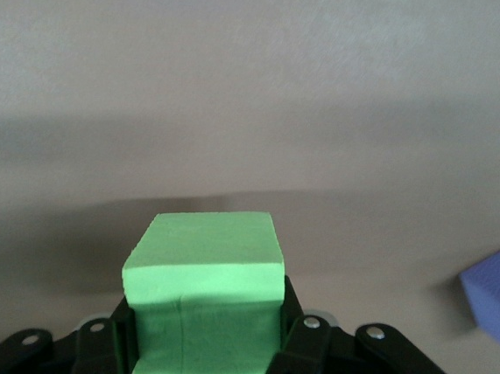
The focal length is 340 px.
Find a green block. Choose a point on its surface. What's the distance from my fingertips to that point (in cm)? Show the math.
Where the fingertips would meet: pixel (213, 288), depth ≈ 16.4 cm
Green block: pixel (203, 273), depth ≈ 12.0 cm
Forward = object depth − fingertip depth = 12.0 − 16.4 = -4.4 cm
Right of the fingertips ≈ -0.1 cm
Down from the fingertips ≈ -2.2 cm
Total distance = √(forward² + right² + down²) = √((-4.4)² + (-0.1)² + (-2.2)²) = 4.9 cm
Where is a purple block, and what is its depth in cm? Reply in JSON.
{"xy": [488, 281], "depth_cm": 26.1}
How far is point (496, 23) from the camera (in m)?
0.23
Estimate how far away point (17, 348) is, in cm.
9.9
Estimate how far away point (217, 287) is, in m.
0.12
